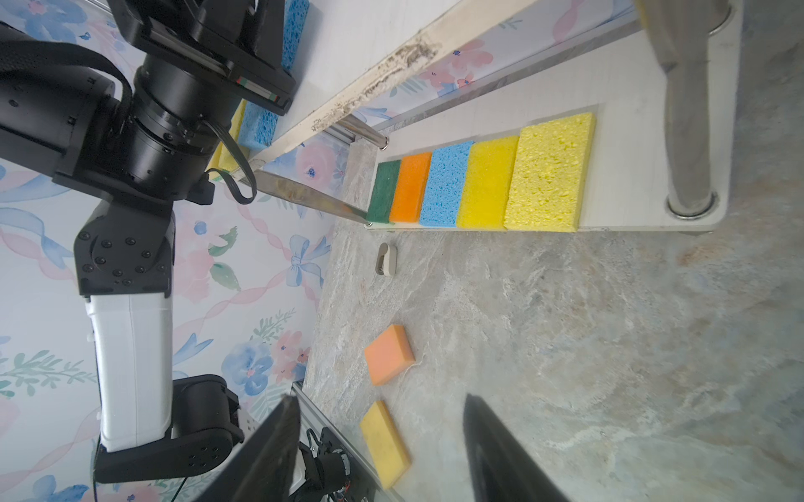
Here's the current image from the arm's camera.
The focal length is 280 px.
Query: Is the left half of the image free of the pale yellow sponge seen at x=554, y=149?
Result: yes
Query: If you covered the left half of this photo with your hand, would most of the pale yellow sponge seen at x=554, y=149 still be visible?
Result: yes
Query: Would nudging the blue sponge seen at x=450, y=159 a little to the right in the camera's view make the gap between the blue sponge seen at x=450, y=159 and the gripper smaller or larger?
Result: larger
